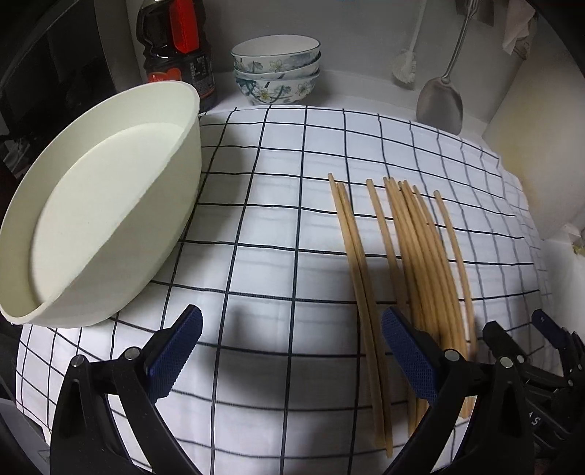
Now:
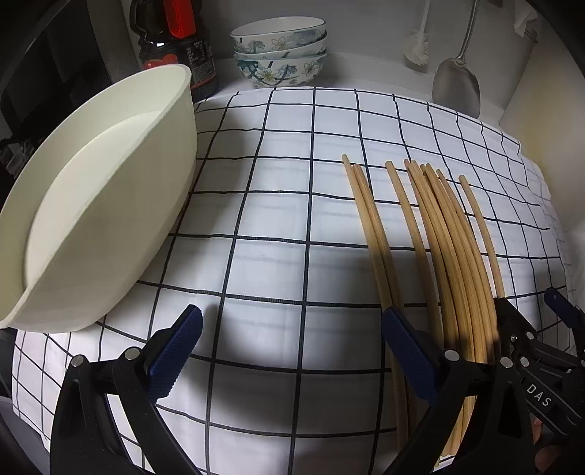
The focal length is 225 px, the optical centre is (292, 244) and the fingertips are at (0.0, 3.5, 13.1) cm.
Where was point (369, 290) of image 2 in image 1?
[347, 289]
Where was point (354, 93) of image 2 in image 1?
[342, 113]
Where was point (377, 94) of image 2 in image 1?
[363, 114]
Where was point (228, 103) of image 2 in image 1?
[227, 119]
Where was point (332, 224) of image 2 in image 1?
[318, 234]
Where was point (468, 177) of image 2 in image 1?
[442, 192]
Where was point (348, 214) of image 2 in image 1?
[331, 226]
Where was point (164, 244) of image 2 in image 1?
[174, 249]
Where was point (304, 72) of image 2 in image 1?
[297, 92]
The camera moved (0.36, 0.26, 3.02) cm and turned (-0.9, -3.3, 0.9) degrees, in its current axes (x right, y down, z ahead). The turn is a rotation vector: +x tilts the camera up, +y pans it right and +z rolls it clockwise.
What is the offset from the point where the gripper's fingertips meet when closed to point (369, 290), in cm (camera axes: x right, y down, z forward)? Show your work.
Same point in image 1: (347, 289)
Lens distortion: small
Without the rotation = (347, 289) rotated by (0.9, 3.3, -0.9) degrees = (361, 285)
Disparity in x = 361 - 369 = -8 px, too small to triangulate
Depth by eye: about 12.9 cm
Right of the camera: about 4.7 cm
Down from the camera: about 2.8 cm
From the fingertips = (right, down, depth) - fingertips = (4.7, 2.8, 12.9) - (0.0, 3.5, 13.1) = (4.7, -0.7, -0.2) cm
If I closed now, would that point be between the fingertips? maybe
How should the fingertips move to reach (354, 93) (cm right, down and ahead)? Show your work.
Same point in image 1: (342, 113)
Lens distortion: too large to triangulate
Depth by eye: about 20.5 cm
Right of the camera: about 6.9 cm
Down from the camera: about -17.1 cm
From the fingertips = (right, down, depth) - fingertips = (6.9, -17.1, 20.5) - (0.0, 3.5, 13.1) = (6.9, -20.6, 7.4) cm
If I closed now, would that point be between the fingertips? no
